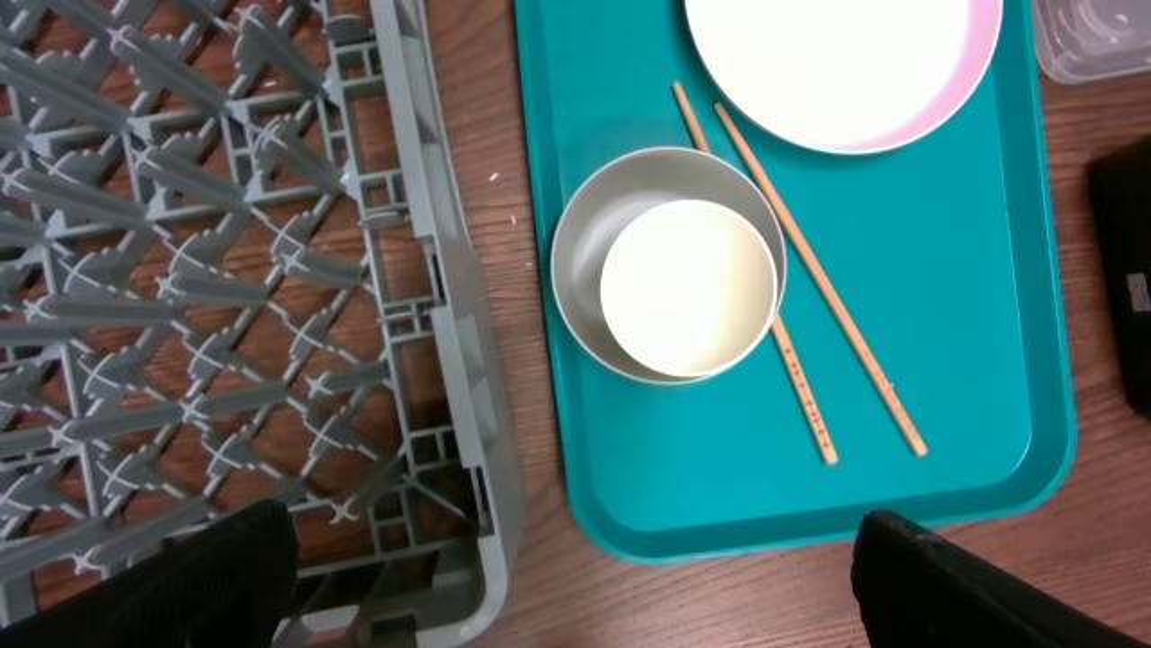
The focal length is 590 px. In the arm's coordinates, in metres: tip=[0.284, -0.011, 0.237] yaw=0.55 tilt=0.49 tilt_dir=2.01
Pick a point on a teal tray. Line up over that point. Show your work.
Teal tray: pixel (702, 479)
Where the gripper would land: (547, 395)
Gap right in the picture: about 0.091 m
Gap up in the picture: about -0.048 m
Picture right, in the arm's axes = (cos(yaw), sin(yaw)) = (cos(0.55), sin(0.55)) = (0.853, 0.523)
Picture up, in the arm's axes = (-sin(yaw), cos(yaw)) = (-0.523, 0.853)
Move = gap right * picture right + gap up * picture up = 0.091 * (0.853, 0.523) + (-0.048) * (-0.523, 0.853) = (0.103, 0.007) m
New position = tip + move = (0.284, -0.011) + (0.103, 0.007) = (0.387, -0.004) m
Distance to move = sqrt(0.103^2 + 0.007^2) = 0.103 m
Already lined up (within 0.02 m)? 0.103 >= 0.02, so no
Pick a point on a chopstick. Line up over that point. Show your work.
Chopstick: pixel (788, 353)
Where the gripper would land: (547, 395)
Gap right in the picture: about 0.141 m
Gap up in the picture: about 0.026 m
Picture right, in the arm's axes = (cos(yaw), sin(yaw)) = (cos(0.55), sin(0.55)) = (0.853, 0.523)
Picture up, in the arm's axes = (-sin(yaw), cos(yaw)) = (-0.523, 0.853)
Move = gap right * picture right + gap up * picture up = 0.141 * (0.853, 0.523) + 0.026 * (-0.523, 0.853) = (0.107, 0.096) m
New position = tip + move = (0.284, -0.011) + (0.107, 0.096) = (0.391, 0.085) m
Distance to move = sqrt(0.107^2 + 0.096^2) = 0.144 m
Already lined up (within 0.02 m)? 0.144 >= 0.02, so no
